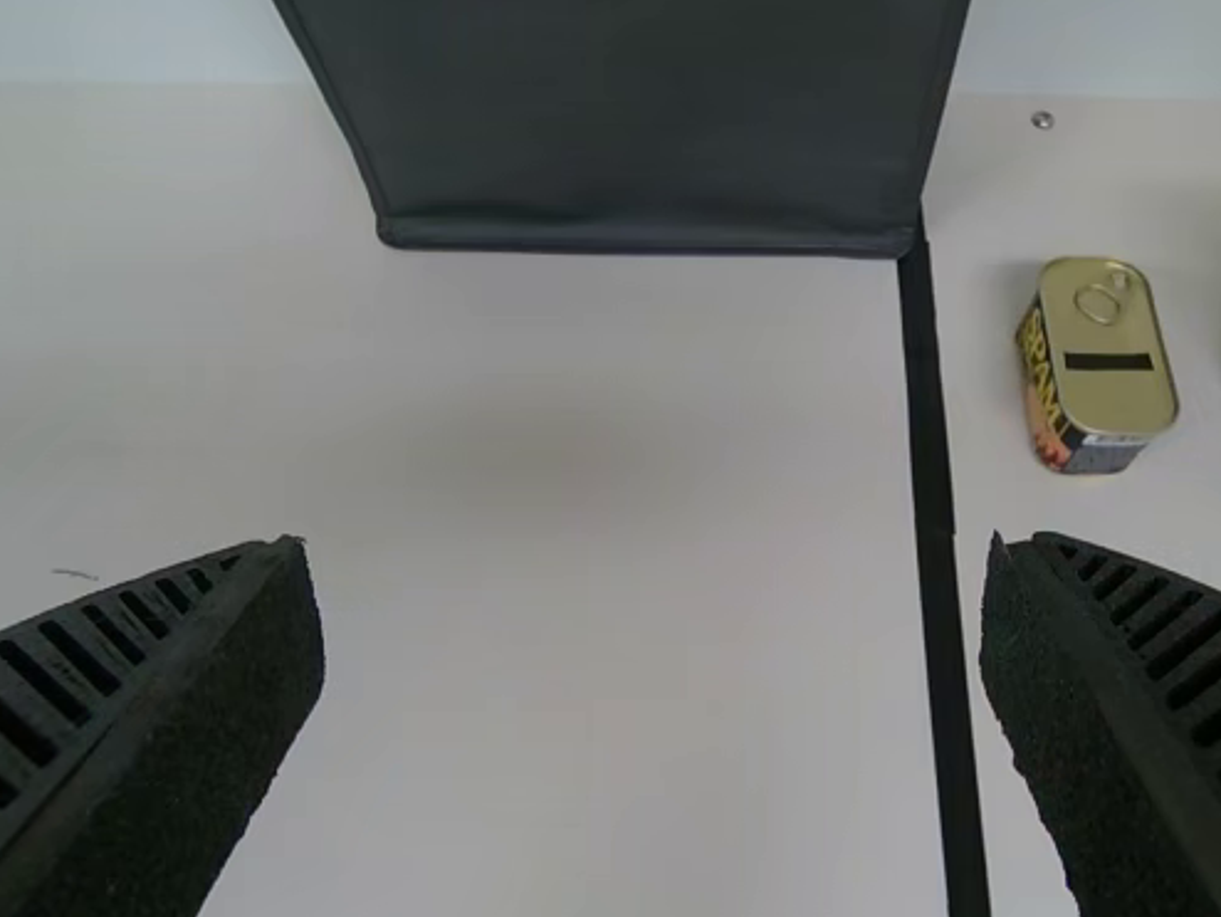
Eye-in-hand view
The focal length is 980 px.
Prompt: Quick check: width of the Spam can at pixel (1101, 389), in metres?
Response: 0.065 metres

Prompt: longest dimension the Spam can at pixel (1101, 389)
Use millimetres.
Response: 110 millimetres

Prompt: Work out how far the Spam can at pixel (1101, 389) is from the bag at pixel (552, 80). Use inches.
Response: 11.6 inches

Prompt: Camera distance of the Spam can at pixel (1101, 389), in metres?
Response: 0.458 metres

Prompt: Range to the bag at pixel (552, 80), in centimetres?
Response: 44.8 centimetres

